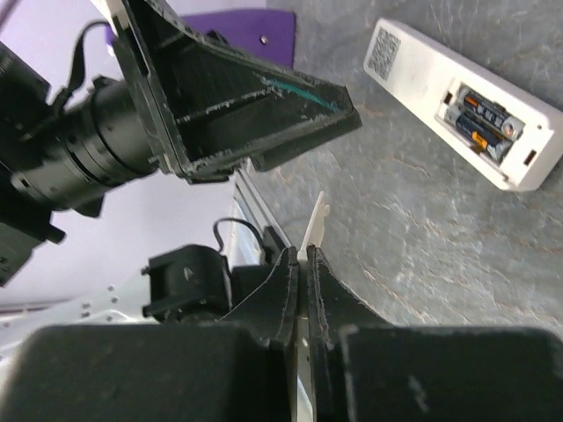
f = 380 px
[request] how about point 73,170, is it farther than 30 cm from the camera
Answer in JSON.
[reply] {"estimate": false}
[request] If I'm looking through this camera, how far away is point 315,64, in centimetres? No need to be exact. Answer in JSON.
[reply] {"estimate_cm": 39}
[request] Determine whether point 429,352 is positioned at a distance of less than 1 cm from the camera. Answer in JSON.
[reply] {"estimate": false}
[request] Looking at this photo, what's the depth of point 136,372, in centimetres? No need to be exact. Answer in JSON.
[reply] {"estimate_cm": 3}
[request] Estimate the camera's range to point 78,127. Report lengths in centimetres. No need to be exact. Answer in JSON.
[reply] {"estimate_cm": 22}
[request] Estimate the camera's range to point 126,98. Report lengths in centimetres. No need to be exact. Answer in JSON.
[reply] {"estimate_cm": 21}
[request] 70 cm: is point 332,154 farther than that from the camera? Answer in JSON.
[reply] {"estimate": false}
